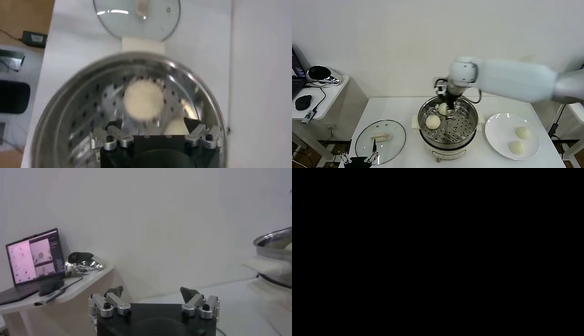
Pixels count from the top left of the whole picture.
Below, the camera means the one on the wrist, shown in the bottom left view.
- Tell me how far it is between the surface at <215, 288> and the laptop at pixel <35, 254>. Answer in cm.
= 93.8
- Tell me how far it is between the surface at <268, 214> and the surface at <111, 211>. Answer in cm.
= 66.8
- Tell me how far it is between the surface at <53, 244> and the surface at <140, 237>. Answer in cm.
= 46.8
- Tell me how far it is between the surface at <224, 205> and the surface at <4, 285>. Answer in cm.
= 132.7
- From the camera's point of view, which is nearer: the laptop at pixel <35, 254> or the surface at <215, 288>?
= surface at <215, 288>
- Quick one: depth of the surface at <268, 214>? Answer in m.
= 0.594
